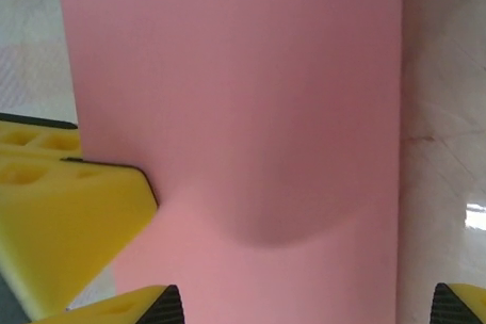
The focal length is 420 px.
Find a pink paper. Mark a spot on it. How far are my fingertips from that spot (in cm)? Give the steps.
Where the fingertips would meet: pixel (306, 305), depth ~ 9.3 cm
Pink paper: pixel (232, 15), depth ~ 9.4 cm
Forward = object depth - fingertip depth = 9.4 - 9.3 = 0.1 cm
Right of the fingertips ~ -1.7 cm
Down from the fingertips ~ -6.5 cm
Total distance = sqrt(forward**2 + right**2 + down**2) = sqrt(0.1**2 + (-1.7)**2 + (-6.5)**2) = 6.7 cm
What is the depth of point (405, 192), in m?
0.119
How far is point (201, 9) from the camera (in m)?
0.096
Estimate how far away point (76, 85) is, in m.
0.109
